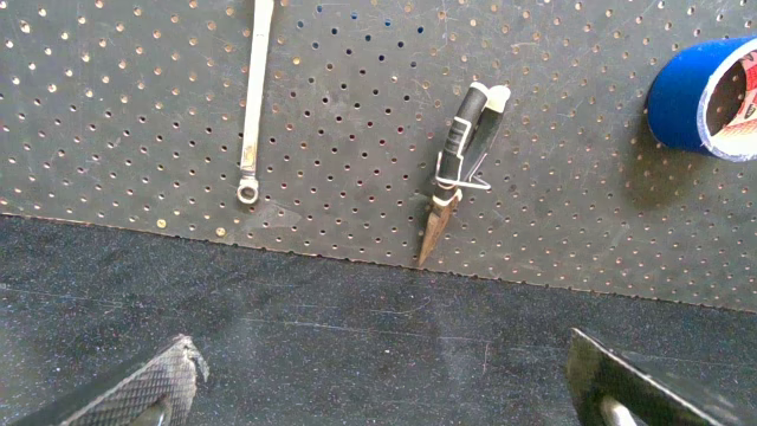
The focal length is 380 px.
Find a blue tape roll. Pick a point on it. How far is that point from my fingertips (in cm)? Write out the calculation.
Where the fingertips would meet: at (371, 356), depth ≈ 9.6 cm
Blue tape roll: at (690, 76), depth ≈ 29.0 cm
Ahead = object depth - fingertip depth = 29.0 - 9.6 = 19.4 cm
Right of the fingertips ≈ 24.4 cm
Down from the fingertips ≈ -14.1 cm
Distance = √(ahead² + right² + down²) = √(19.4² + 24.4² + (-14.1)²) = 34.2 cm
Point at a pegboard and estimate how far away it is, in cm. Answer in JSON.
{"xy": [613, 214], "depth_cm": 36.2}
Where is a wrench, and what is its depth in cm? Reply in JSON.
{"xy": [248, 193], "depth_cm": 34.6}
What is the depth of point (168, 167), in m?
0.34
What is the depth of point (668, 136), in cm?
31.8
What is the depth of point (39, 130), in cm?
31.7
